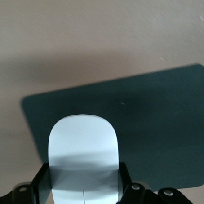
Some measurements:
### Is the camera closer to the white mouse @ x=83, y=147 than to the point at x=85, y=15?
Yes.

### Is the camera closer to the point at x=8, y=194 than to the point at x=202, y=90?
Yes.

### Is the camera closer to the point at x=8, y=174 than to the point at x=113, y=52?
No.

